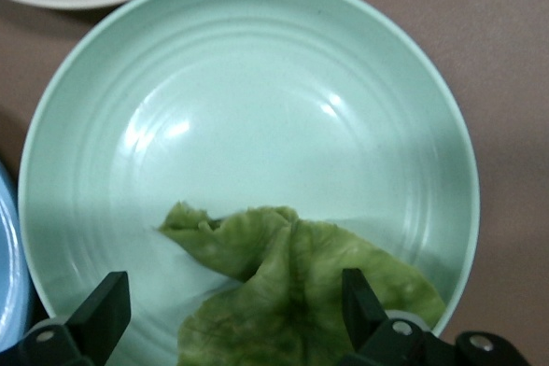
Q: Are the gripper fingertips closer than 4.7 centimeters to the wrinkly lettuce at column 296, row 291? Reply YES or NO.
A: YES
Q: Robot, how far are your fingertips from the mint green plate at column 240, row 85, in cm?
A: 9 centimeters
